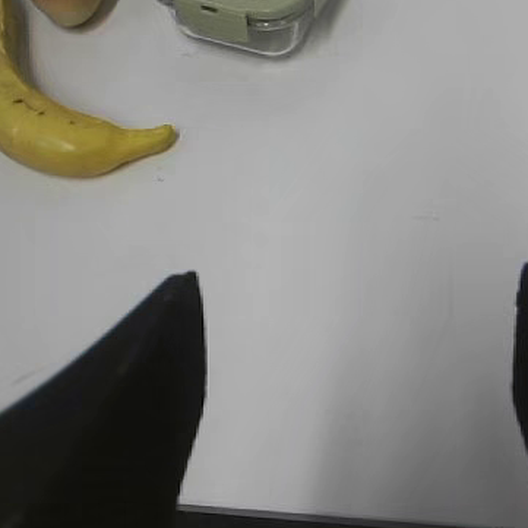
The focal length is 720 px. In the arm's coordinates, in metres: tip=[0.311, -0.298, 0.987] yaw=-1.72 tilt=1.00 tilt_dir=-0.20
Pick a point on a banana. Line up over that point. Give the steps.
Banana: at (18, 97)
Going straight down, the gripper lands at: (304, 516)
Offset right in the image ~ -0.161 m
Offset up in the image ~ 0.205 m
Image right, in the arm's axes = (cos(yaw), sin(yaw)) = (cos(-1.72), sin(-1.72)) = (-0.149, -0.989)
Image up, in the arm's axes = (-sin(yaw), cos(yaw)) = (0.989, -0.149)
Move = offset right * image right + offset up * image up = -0.161 * (-0.149, -0.989) + 0.205 * (0.989, -0.149) = (0.227, 0.129) m
Goal = tip + move = (0.311, -0.298) + (0.227, 0.129) = (0.538, -0.169) m
Length of the move = sqrt(0.227**2 + 0.129**2) = 0.261 m
Lined up before moving (within 0.02 m)? 0.261 >= 0.02, so no
